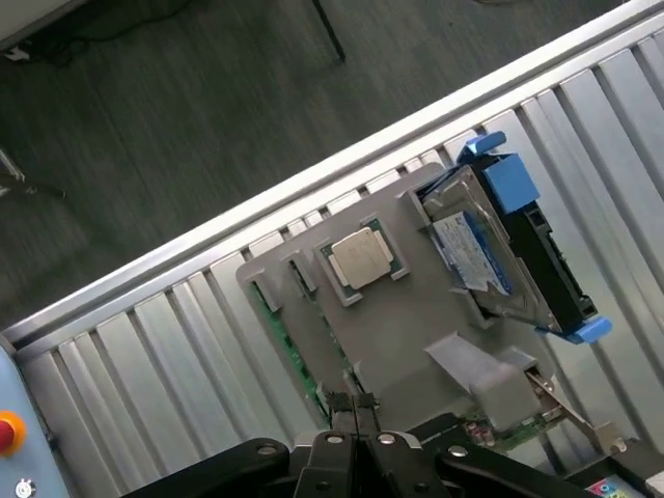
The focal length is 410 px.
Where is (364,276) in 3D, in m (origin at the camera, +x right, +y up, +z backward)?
(0.028, -0.019, -0.346)

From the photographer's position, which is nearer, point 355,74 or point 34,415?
point 34,415

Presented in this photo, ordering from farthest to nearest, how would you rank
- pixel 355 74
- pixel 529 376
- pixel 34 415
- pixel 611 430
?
pixel 355 74, pixel 34 415, pixel 529 376, pixel 611 430

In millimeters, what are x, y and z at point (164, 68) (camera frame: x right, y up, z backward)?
(-510, 566, -1239)

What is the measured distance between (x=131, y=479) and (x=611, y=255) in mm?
479

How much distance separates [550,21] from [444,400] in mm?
1355

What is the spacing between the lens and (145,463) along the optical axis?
36.6 cm

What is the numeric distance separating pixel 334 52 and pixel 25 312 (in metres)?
1.21

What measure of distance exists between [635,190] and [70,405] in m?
0.55

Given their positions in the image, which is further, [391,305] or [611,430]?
[391,305]

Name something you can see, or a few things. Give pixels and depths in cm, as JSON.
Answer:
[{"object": "square silver processor chip", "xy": [360, 256], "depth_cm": 34.7}, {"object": "blue-labelled silver hard drive", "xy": [488, 250], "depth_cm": 24.5}]

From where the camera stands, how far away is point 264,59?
1.23 metres

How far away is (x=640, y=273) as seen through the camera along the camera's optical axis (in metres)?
0.36

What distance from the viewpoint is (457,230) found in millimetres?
280

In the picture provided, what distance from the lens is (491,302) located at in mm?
290

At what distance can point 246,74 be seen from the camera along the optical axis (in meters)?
1.23

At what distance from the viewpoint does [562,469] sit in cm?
35.7

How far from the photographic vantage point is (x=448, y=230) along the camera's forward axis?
29.7 centimetres
